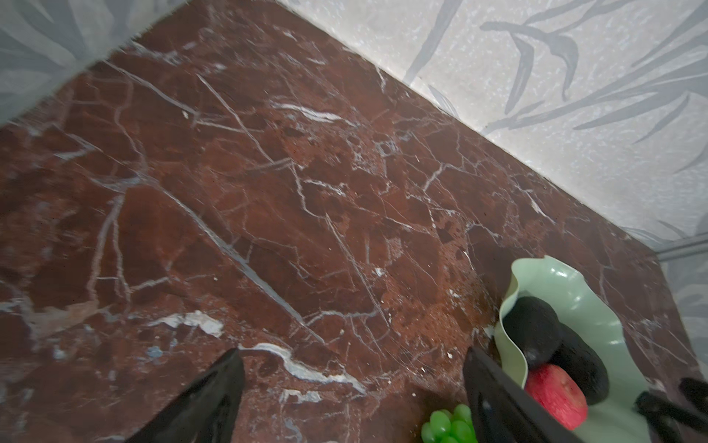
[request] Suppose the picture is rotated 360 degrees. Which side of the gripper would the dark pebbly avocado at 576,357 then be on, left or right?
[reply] right
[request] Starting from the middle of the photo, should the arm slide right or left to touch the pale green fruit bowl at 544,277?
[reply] right
